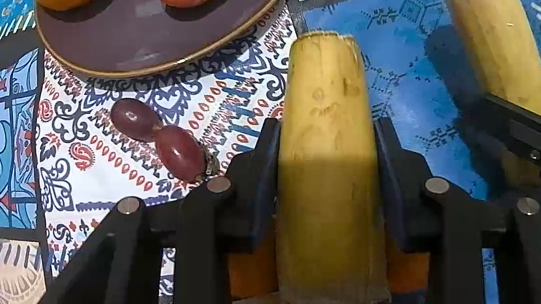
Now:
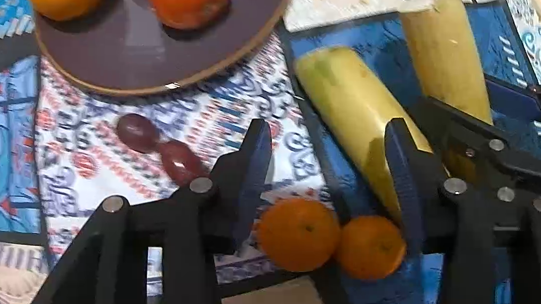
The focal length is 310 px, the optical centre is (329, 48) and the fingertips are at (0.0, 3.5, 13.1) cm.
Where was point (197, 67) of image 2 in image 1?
[199, 44]
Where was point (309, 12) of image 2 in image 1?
out of view
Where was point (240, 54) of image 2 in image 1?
[247, 28]
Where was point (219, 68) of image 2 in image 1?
[223, 43]
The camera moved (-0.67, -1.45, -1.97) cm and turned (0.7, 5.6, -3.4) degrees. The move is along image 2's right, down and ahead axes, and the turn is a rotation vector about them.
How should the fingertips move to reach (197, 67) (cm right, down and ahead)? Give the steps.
In image 1: (199, 44)
Lens distortion: small
Corrected for the turn = (199, 44) rotated by (-0.7, -5.6, 3.4) degrees = (162, 39)
Parallax in x = 162 - 197 = -35 px
Pixels from centre = 162 - 329 = -167 px
Depth = (focal length × move right - pixels from centre × move ahead) / parallax = (310 × (-0.67) - (-167) × (-1.97)) / (-35) = (-207.7 - 328.99) / (-35) = -536.69 / (-35) = 15.3 cm
Right of the camera ≈ -7.0 cm
Down from the camera ≈ 1.0 cm
From the fingertips = (right, down, depth) - fingertips = (-7.0, 1.0, 15.3) - (0.0, 3.5, 13.1) = (-7.0, -2.5, 2.2) cm
If I closed now, would that point be between the fingertips? no
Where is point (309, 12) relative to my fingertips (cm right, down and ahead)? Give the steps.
In image 1: out of view, so can't triangulate
Estimated depth ≈ 20.3 cm
Right of the camera = (x - centre x) × depth / focal length = (309 - 329) × 20.3 / 310 = -1.3 cm
Down from the camera = (y - centre y) × depth / focal length = (12 - 48) × 20.3 / 310 = -2.4 cm
From the fingertips = (right, down, depth) - fingertips = (-1.3, -2.4, 20.3) - (0.0, 3.5, 13.1) = (-1.3, -5.9, 7.2) cm
If I closed now, would that point be between the fingertips? no
